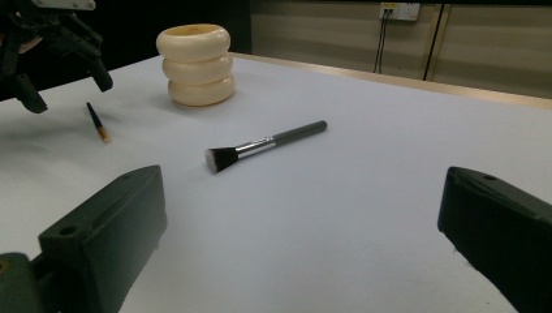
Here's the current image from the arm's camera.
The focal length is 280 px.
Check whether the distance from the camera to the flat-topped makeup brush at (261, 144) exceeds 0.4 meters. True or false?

False

